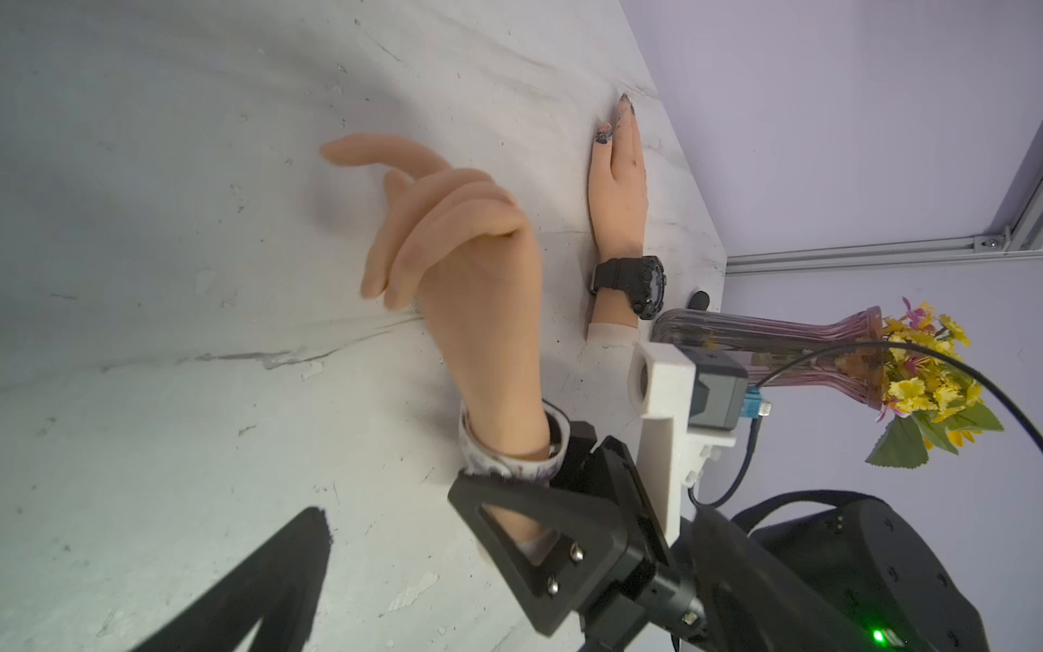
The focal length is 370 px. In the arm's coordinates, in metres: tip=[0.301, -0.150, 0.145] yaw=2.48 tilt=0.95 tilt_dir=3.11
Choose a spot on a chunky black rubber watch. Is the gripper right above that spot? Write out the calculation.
Chunky black rubber watch: pixel (629, 286)
Going straight down, the gripper lands at: (316, 436)
Error right in the image: about 0.239 m
Error up in the image: about 0.086 m
Image right, in the arm's axes = (cos(yaw), sin(yaw)) = (cos(2.48), sin(2.48)) = (-0.789, 0.614)
Image up, in the arm's axes = (-sin(yaw), cos(yaw)) = (-0.614, -0.789)
Move = error right * image right + error up * image up = 0.239 * (-0.789, 0.614) + 0.086 * (-0.614, -0.789) = (-0.241, 0.079) m
Target = tip + move = (0.301, -0.150) + (-0.241, 0.079) = (0.060, -0.071) m
Distance to move = sqrt((-0.241)^2 + 0.079^2) = 0.254 m
Lined up (within 0.02 m)? 0.254 >= 0.02, so no
